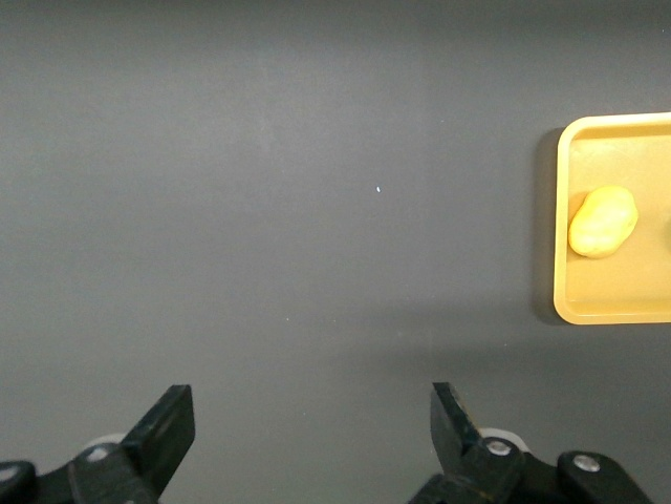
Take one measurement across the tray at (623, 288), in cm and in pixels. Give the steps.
Real size ~ 26.2 cm
Edge pixels: (612, 116), (612, 322)
Apparent size = 322 - 116 = 206 px
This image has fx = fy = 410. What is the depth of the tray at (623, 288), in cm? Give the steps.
Distance = focal length * real size / apparent size = 410 * 26.2 / 206 = 52.1 cm
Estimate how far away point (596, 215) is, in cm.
49.7
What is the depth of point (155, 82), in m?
0.543
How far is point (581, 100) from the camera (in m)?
0.517
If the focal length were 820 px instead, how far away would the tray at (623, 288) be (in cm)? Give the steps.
Distance = focal length * real size / apparent size = 820 * 26.2 / 206 = 104.3 cm
